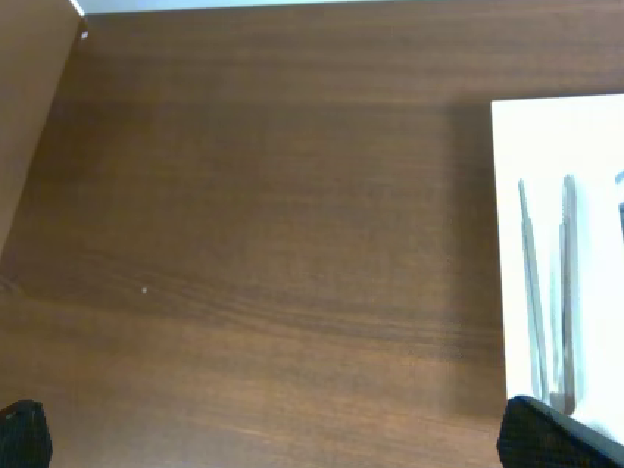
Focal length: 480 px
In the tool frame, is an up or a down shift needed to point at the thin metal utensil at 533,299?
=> down
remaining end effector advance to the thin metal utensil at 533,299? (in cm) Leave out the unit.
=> 30.7
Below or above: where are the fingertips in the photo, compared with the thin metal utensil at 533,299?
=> below
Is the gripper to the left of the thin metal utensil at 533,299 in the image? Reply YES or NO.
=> YES
